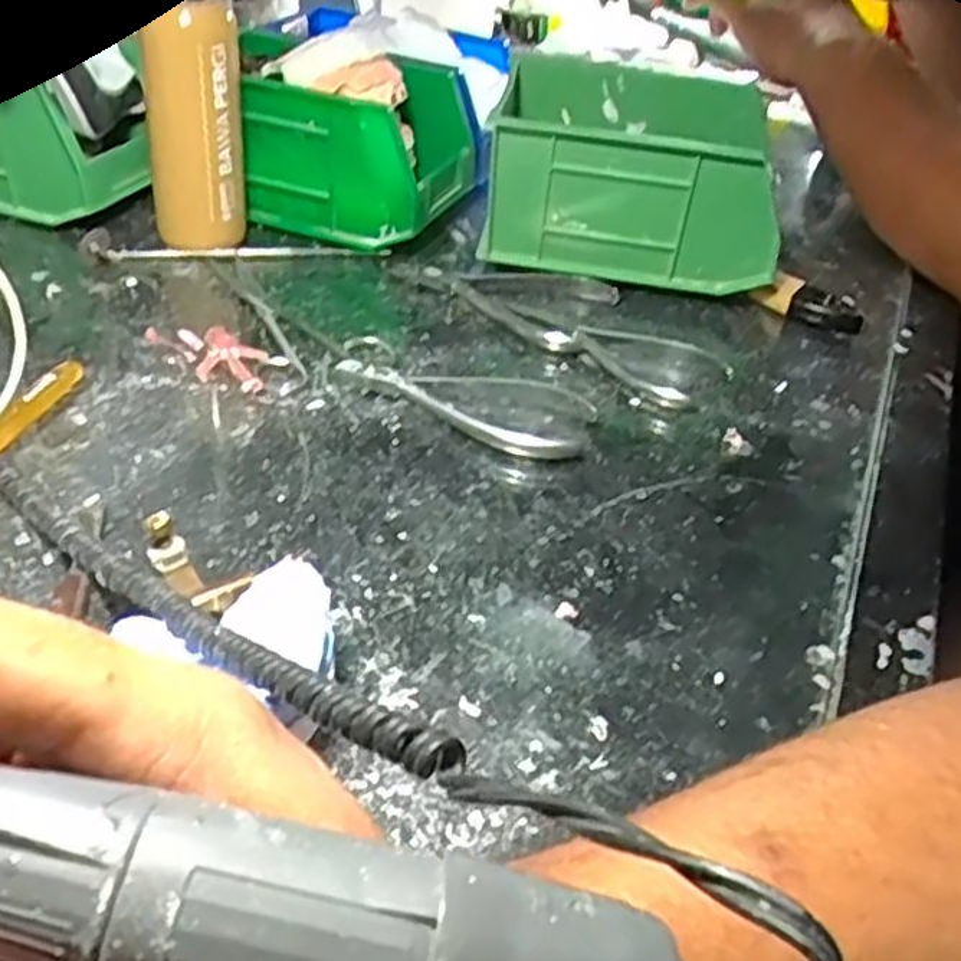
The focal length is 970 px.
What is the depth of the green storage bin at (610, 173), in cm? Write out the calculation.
Endpoints: (491, 152), (775, 196)
True span ≈ 17.0 cm
Span in pixels = sqrt((775 - 491)^2 + (196 - 152)^2) = 287 px
Distance from the camera = focal length * true span / span in pixels = 970 * 17.0 / 287 = 57.5 cm
